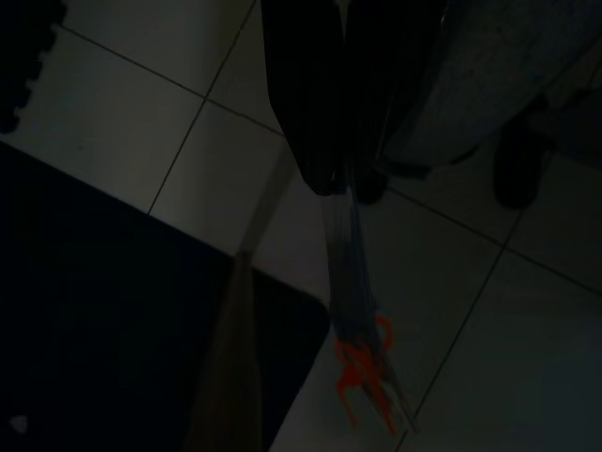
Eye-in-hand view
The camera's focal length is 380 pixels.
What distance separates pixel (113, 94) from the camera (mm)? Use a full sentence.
Along the camera's viewing axis, pixel (113, 94) is 700 mm out.

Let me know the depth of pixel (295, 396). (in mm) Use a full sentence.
Looking through the camera, pixel (295, 396) is about 692 mm away.

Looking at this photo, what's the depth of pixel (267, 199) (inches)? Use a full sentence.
Pixel (267, 199) is at a depth of 27.2 in.

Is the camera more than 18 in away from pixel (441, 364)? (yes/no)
Yes

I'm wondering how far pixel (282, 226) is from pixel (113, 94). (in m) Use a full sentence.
As the crow flies, pixel (113, 94) to pixel (282, 226) is 0.396 m.

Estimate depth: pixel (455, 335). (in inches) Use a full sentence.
From the viewpoint of this photo, pixel (455, 335) is 26.6 in away.

